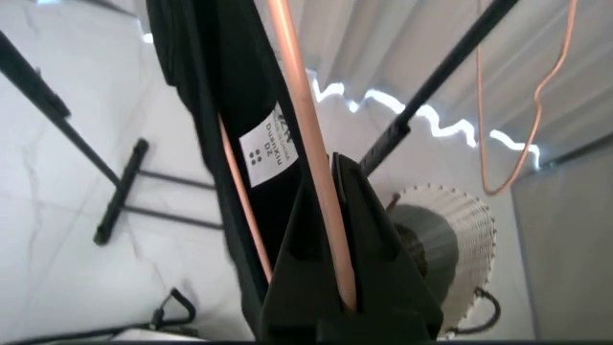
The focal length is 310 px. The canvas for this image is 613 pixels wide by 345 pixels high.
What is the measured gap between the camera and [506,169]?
4.944 feet

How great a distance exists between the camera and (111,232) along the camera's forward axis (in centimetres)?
104.7

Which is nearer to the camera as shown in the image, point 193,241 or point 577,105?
point 193,241

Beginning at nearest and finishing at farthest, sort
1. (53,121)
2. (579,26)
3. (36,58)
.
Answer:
(53,121)
(579,26)
(36,58)

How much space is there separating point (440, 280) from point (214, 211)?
2.631ft

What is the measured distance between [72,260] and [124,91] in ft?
2.221

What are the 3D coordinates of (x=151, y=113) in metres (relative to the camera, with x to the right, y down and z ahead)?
(-0.627, -0.252, 1.253)

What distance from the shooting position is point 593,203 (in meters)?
1.148

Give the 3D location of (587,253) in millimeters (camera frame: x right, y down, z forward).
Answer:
(1022, 281, 1123)

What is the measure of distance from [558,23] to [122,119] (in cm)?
158.7

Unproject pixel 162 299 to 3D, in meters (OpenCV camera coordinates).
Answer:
(-0.470, 0.404, 1.009)

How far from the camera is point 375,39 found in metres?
1.187

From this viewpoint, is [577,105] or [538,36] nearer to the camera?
[538,36]

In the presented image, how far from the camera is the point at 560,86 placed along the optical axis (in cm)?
122.5

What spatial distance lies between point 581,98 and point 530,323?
93.0cm

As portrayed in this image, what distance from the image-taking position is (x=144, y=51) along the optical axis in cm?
135.5

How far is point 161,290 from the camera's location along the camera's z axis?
101.7 centimetres

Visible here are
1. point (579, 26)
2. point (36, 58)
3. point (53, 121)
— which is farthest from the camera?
point (36, 58)

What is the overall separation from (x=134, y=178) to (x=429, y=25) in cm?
121.9

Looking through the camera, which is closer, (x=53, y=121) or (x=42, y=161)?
(x=53, y=121)

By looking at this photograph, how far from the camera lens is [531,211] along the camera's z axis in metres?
1.372

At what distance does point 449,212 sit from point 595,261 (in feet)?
2.069

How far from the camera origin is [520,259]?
133.9 centimetres
